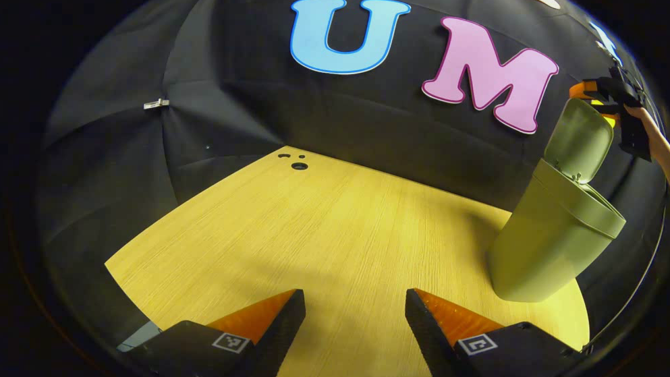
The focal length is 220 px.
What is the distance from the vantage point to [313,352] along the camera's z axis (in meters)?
0.208

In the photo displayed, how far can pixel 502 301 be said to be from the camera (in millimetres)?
285

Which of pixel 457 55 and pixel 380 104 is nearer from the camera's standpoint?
pixel 457 55

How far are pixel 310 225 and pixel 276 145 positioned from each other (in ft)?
1.510

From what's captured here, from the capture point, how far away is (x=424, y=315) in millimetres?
102

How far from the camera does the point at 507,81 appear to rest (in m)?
0.357

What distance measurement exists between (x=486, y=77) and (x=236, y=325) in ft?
2.186

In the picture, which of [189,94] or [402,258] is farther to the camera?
[189,94]

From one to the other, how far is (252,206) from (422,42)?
629 mm

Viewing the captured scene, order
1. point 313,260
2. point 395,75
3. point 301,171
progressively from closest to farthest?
point 313,260, point 395,75, point 301,171

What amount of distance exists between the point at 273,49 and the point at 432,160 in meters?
0.632

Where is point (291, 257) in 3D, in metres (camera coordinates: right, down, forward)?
(-0.080, 0.140, 0.367)

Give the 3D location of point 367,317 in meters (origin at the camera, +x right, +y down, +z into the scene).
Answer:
(0.045, 0.222, 0.271)

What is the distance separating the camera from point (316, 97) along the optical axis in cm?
60.2

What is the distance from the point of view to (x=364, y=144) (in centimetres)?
66.0

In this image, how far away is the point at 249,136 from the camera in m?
0.738

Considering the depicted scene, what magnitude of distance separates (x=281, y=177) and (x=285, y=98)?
0.950 ft

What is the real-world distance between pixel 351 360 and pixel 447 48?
734mm

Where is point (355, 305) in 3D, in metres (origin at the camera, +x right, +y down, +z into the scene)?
(0.029, 0.207, 0.290)

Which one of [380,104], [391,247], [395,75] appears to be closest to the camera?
[391,247]

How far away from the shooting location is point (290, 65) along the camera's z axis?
1.782 feet

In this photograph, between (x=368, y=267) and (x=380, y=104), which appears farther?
(x=380, y=104)

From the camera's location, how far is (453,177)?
1.987ft
